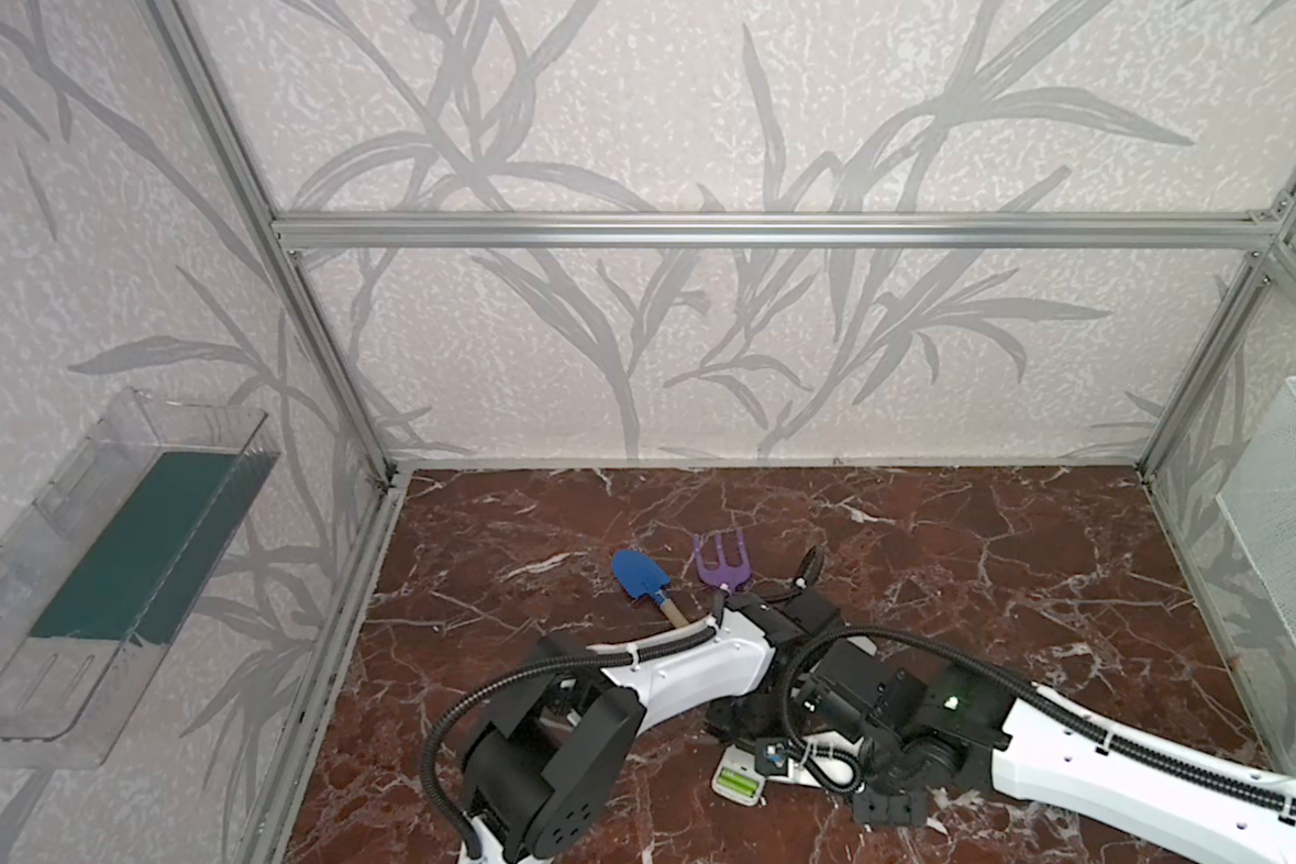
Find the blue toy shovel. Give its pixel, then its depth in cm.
(640, 576), 111.1 cm
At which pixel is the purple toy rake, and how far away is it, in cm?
(722, 574), 111.8 cm
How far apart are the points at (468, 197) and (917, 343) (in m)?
0.613
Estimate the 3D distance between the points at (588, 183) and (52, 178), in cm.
49.7
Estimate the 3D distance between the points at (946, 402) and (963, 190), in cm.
33.3
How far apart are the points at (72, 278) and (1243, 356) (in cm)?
131.5
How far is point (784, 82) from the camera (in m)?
0.866
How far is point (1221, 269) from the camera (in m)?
1.042
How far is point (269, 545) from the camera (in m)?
1.010
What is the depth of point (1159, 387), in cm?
119.5
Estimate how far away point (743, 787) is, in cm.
90.5
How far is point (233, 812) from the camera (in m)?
0.930
